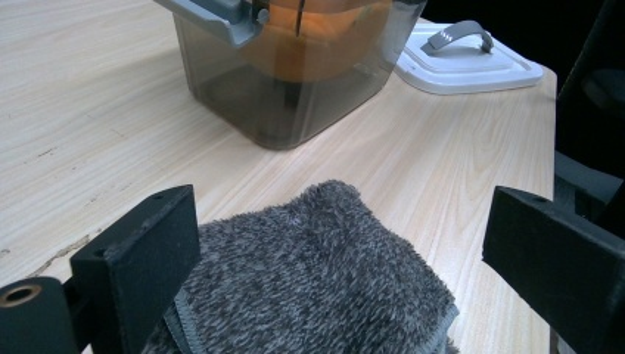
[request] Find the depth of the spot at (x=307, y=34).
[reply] 7.6 inches
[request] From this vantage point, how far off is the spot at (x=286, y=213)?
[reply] 8.1 inches
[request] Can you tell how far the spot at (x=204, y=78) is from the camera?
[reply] 10.4 inches
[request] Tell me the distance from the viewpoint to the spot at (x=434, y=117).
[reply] 13.7 inches
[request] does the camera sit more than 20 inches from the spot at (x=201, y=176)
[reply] No
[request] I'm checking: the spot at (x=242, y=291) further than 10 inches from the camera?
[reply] No
